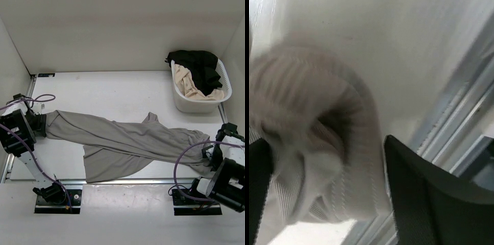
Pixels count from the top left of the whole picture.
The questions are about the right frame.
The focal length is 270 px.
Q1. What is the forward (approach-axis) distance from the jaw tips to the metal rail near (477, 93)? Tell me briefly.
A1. About 0.040 meters, forward only.

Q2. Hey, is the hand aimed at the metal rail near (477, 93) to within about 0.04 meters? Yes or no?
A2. No.

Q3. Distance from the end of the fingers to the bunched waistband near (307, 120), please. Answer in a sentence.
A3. It measures 0.027 meters.

